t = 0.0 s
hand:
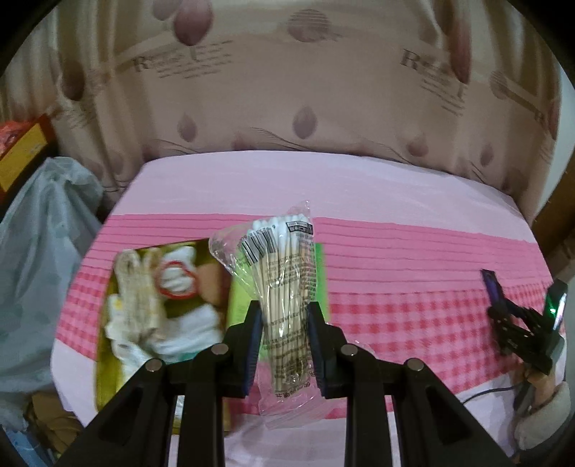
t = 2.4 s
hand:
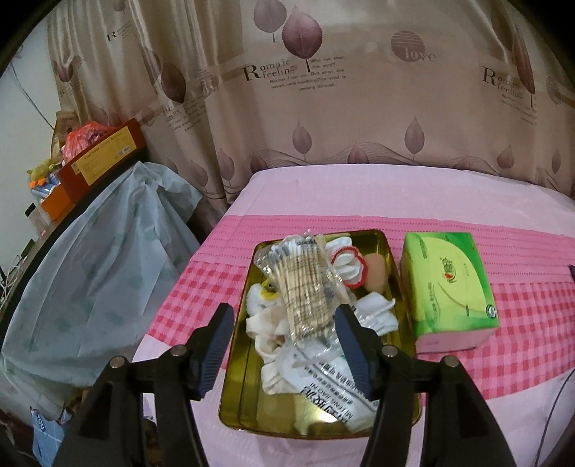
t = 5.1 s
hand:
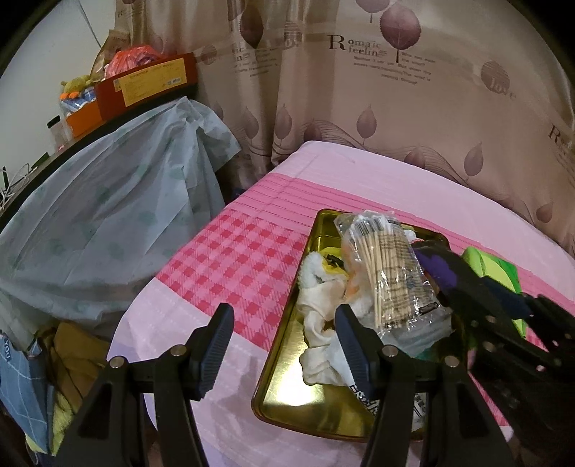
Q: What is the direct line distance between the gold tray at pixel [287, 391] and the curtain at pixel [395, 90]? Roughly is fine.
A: about 58 centimeters
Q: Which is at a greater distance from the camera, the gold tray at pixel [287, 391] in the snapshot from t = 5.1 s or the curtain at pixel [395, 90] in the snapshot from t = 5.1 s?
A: the curtain
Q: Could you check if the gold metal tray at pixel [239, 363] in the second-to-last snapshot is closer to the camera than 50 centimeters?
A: yes
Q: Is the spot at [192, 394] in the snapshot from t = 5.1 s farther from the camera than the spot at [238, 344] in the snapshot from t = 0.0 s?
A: no
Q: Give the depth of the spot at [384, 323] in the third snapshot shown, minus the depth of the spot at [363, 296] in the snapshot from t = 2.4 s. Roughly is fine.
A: -11 centimeters
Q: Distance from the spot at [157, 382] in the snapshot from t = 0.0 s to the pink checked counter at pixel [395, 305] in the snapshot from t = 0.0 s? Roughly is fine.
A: about 29 centimeters
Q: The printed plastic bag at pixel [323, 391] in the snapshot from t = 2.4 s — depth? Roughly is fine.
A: about 16 centimeters
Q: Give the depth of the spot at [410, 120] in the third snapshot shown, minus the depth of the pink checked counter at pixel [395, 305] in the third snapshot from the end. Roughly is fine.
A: 12 centimeters
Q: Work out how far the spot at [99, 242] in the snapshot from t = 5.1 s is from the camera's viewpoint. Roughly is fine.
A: about 48 centimeters
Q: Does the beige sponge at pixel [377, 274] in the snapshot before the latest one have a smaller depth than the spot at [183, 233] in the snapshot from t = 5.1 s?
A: yes
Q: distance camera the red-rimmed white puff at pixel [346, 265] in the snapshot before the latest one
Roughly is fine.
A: about 23 centimeters
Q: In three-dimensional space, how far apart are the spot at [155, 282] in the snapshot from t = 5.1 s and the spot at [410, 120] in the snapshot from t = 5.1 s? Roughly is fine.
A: about 60 centimeters
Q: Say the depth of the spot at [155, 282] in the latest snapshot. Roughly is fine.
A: about 26 centimeters
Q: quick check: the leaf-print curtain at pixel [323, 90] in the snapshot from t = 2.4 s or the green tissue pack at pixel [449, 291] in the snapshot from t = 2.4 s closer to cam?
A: the green tissue pack
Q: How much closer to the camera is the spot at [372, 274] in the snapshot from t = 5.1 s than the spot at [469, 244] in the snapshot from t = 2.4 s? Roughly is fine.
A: 4 centimeters
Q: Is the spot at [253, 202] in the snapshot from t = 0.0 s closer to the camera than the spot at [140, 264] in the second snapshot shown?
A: yes
